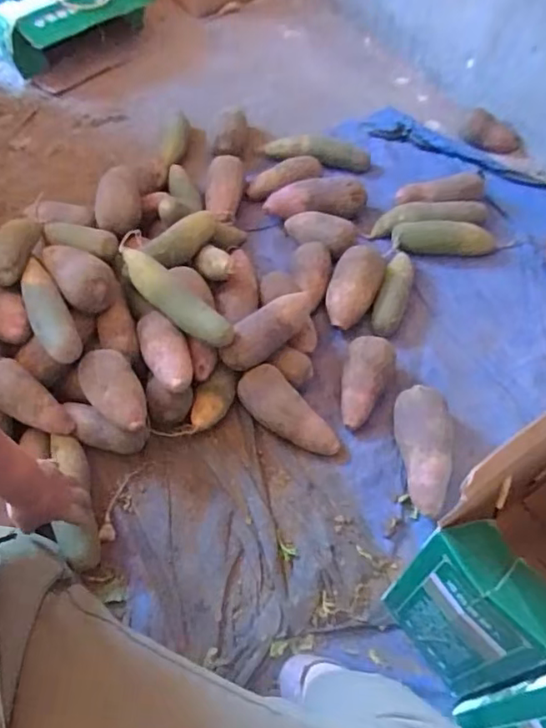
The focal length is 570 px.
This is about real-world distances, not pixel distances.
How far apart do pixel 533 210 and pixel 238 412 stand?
69.3 centimetres

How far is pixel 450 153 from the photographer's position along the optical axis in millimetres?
1246

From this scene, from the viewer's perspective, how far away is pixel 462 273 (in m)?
1.047

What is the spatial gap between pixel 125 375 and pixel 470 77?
97.2cm

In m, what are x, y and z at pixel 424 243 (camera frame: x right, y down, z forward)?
(0.257, -0.208, 1.069)

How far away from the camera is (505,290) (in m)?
1.025

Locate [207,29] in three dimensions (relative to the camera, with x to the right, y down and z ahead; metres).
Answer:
(-0.173, -0.803, 1.412)

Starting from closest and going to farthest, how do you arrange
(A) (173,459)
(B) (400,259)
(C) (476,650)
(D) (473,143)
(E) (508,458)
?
(E) (508,458) → (C) (476,650) → (A) (173,459) → (B) (400,259) → (D) (473,143)

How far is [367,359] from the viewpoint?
0.880 meters

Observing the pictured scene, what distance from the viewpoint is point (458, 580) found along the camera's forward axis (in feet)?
1.776

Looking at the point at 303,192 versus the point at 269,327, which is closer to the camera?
the point at 269,327

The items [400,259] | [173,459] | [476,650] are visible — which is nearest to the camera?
[476,650]

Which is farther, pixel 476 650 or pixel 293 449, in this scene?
pixel 293 449

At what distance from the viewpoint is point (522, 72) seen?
117.6 centimetres

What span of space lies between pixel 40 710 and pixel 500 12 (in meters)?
1.307

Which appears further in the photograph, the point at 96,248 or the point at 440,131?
the point at 440,131

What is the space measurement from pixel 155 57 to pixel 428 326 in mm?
874

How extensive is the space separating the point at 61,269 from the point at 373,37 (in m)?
1.028

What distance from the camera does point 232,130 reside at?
1.136 m

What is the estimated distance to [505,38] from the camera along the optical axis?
116.7cm

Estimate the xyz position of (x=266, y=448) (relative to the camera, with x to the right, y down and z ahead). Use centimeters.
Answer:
(-1.7, 12.9, 84.6)

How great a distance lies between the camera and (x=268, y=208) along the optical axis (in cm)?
107.5

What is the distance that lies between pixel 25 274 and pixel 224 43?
0.949m
